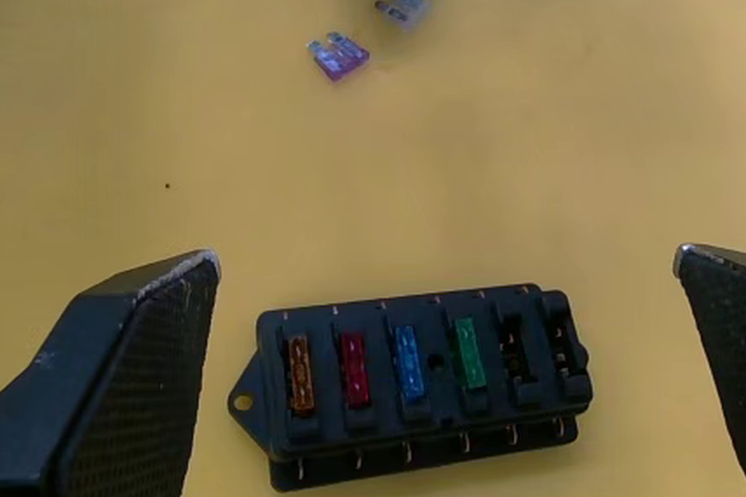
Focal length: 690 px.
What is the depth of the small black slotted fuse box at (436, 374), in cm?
19.3
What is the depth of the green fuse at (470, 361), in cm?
18.7
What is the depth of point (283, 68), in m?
0.247
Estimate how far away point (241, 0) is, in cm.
25.5
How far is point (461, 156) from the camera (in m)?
0.246
